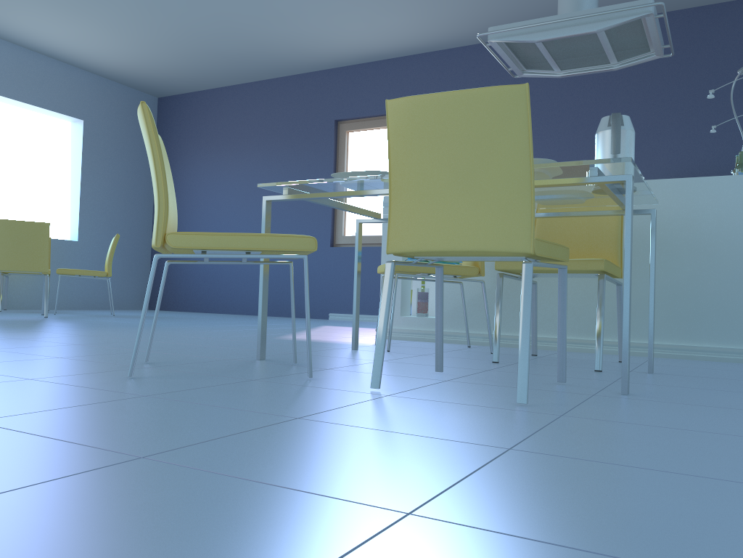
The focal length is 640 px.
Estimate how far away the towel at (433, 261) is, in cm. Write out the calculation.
Opposite edges: (405, 259), (461, 264)
True size ≈ 25.2 cm
Size in pixels = √((461 − 405)² + (264 − 259)²) = 56 px
Distance from the camera = focal length × true size / size in pixels = 640 × 25.2 / 56 = 288.0 cm
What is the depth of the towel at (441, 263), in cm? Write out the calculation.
Opposite edges: (419, 261), (462, 263)
True size ≈ 19.3 cm
Size in pixels = √((462 − 419)² + (263 − 261)²) = 43 px
Distance from the camera = focal length × true size / size in pixels = 640 × 19.3 / 43 = 287.3 cm
